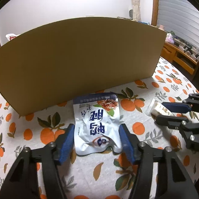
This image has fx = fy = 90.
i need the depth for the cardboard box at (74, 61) 10.4 cm
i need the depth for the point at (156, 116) 13.2 cm
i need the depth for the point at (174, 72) 24.2 cm
